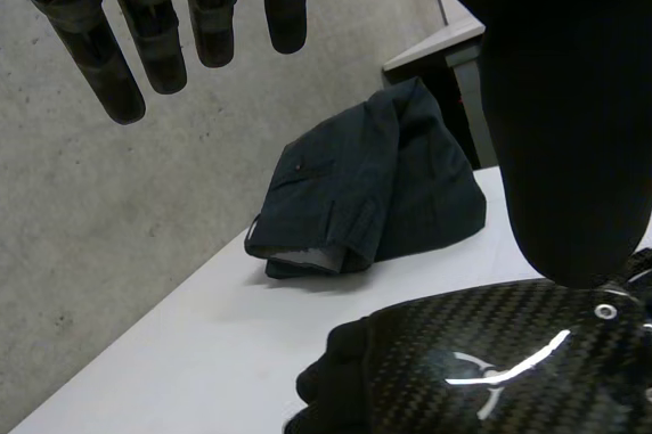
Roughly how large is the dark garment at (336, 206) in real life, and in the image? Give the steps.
Actual size ≈ 30.8 cm
Endpoints: (246, 252), (458, 146)
Apparent size = √((458 − 246)² + (252 − 146)²) = 237 px
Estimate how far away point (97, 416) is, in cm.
49.6
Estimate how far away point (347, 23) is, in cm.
151.0
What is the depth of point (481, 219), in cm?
51.3
